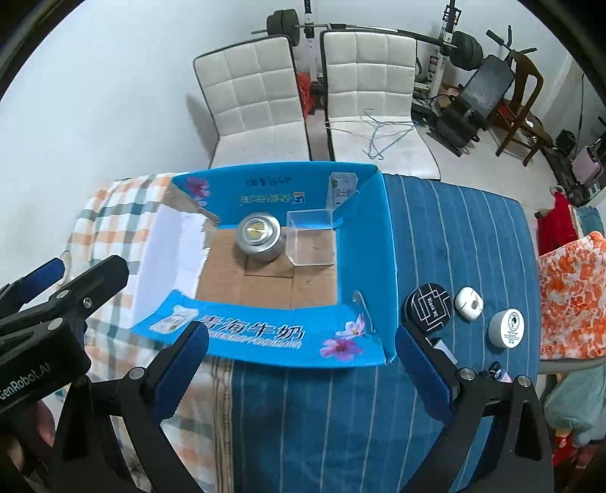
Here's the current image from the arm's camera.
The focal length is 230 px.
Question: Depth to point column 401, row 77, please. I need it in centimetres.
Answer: Depth: 68.4 cm.

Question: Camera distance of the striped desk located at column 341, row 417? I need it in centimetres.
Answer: The depth is 28.5 cm.

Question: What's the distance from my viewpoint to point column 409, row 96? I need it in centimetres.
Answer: It's about 76.1 cm away.

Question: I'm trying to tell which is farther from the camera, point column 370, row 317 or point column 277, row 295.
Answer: Point column 277, row 295 is further.

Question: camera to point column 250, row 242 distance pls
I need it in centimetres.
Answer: Somewhere near 33.4 cm.

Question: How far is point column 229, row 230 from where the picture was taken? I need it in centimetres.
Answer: Its depth is about 40.0 cm.

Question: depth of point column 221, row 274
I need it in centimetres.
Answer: 37.6 cm from the camera.

